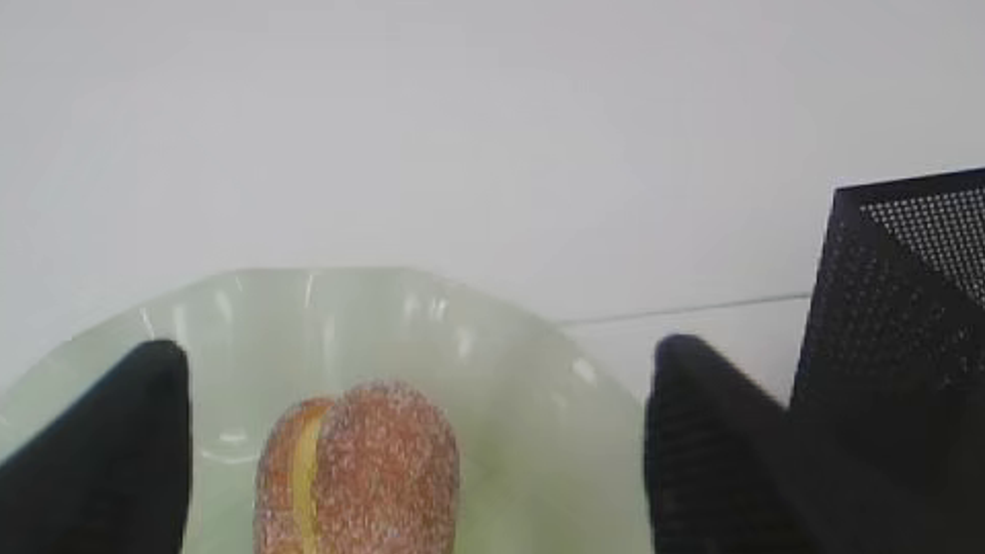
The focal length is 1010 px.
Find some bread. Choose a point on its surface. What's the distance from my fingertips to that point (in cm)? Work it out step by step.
Where the fingertips would meet: pixel (421, 409), depth ≈ 12.0 cm
Bread: pixel (356, 493), depth ≈ 28.7 cm
Ahead = object depth − fingertip depth = 28.7 − 12.0 = 16.7 cm
Right of the fingertips ≈ -1.5 cm
Down from the fingertips ≈ 6.8 cm
Distance = √(ahead² + right² + down²) = √(16.7² + (-1.5)² + 6.8²) = 18.1 cm
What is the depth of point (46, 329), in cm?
46.3
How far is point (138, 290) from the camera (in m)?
0.49
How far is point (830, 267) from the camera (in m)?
0.34
